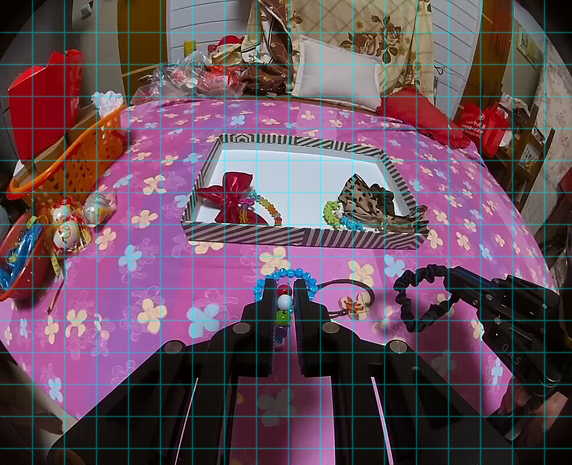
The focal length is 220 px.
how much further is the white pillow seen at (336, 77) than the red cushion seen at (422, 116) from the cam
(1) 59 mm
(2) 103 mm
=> 2
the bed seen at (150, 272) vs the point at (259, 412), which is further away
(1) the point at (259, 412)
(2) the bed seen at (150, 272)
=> 2
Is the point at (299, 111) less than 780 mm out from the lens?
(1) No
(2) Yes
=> 2
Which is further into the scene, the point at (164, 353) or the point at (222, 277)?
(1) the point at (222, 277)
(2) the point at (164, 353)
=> 1
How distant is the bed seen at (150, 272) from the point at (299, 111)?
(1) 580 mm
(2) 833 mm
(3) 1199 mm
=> 1
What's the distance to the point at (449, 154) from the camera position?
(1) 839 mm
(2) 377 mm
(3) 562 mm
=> 3
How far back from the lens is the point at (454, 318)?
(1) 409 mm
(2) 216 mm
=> 2
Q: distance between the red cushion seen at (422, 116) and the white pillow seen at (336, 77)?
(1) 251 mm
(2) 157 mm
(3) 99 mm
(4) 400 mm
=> 4
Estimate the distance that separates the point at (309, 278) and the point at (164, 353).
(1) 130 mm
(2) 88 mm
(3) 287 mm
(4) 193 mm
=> 4
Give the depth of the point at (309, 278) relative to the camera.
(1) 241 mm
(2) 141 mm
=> 1
